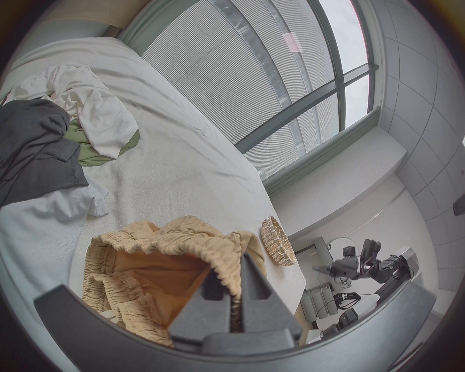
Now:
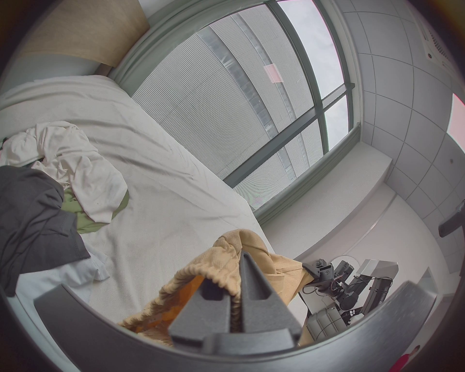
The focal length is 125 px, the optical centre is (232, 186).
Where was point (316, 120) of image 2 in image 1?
[335, 94]
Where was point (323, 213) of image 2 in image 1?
[331, 191]
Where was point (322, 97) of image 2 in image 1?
[344, 72]
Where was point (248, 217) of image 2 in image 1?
[257, 183]
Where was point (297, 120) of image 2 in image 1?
[313, 91]
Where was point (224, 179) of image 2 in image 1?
[234, 145]
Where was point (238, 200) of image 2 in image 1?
[248, 165]
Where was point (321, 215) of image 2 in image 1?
[329, 193]
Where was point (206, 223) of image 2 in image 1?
[217, 177]
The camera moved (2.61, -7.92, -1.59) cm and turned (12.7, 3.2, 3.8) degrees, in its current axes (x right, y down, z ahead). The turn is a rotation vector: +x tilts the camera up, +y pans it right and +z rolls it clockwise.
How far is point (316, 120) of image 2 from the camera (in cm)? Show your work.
In image 1: (335, 94)
Lens distortion: too large to triangulate
Depth by eye ≈ 139.9 cm
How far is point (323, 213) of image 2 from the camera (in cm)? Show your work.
In image 1: (331, 191)
Lens distortion: too large to triangulate
Depth by eye ≈ 168.4 cm
